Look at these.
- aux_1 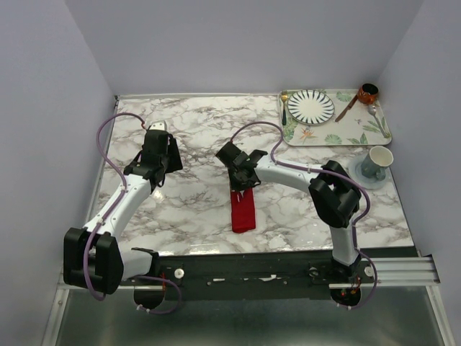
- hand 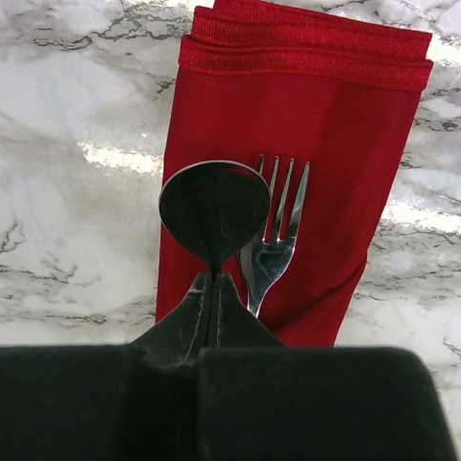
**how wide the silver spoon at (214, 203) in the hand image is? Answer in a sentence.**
From the image, the width of the silver spoon at (214, 203) in the hand image is estimated at 3.6 centimetres.

